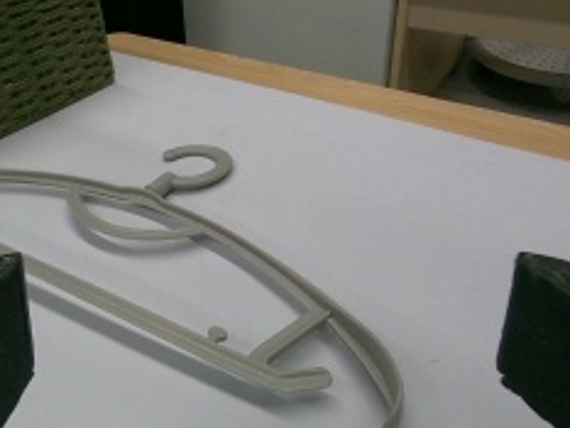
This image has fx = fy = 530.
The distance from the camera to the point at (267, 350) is 260 millimetres.
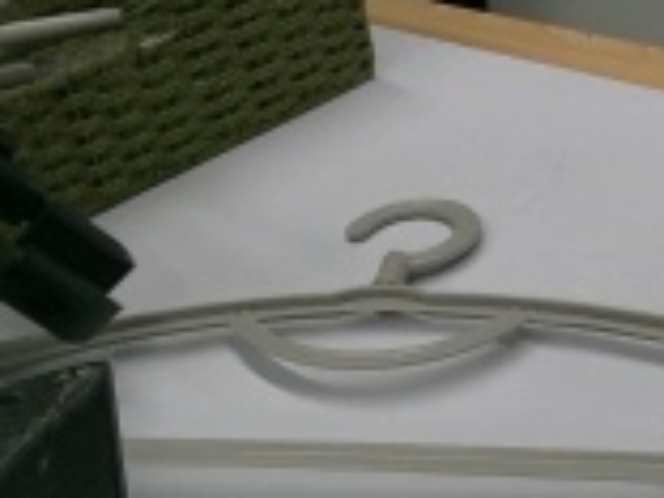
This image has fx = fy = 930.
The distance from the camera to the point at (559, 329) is 346 millimetres.
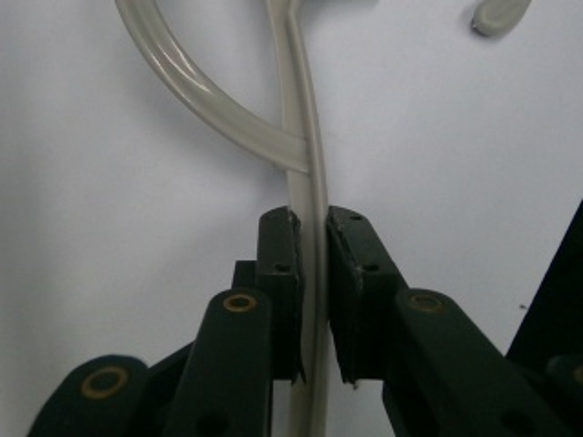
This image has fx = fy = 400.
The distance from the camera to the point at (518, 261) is 115 millimetres.
